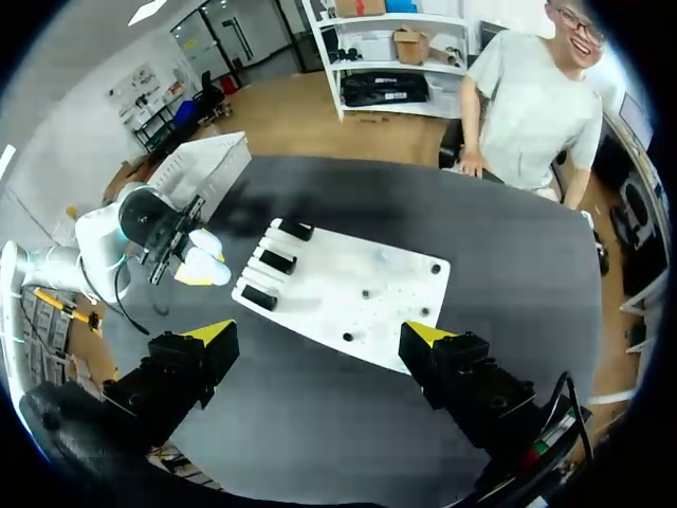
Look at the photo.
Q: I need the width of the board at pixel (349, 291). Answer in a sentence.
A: Side to side, the width of the board at pixel (349, 291) is about 15.8 centimetres.
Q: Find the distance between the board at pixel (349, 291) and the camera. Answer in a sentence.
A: From where the picture was taken, the board at pixel (349, 291) is about 29.6 centimetres away.
